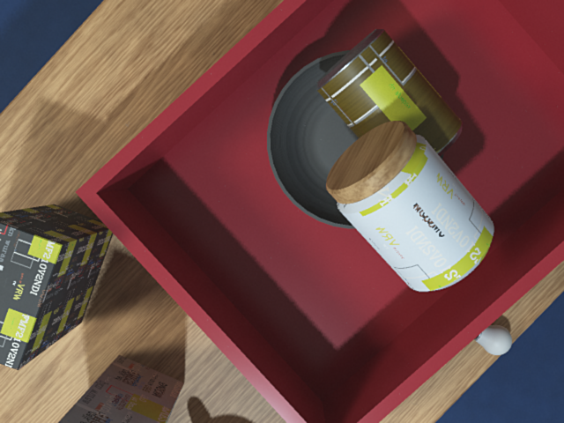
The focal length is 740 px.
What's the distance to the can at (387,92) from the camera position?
59.1 cm

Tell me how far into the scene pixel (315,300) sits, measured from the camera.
71.1 cm

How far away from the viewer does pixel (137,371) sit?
69.4 cm

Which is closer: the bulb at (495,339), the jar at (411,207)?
the jar

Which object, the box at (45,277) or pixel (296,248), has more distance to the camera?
pixel (296,248)

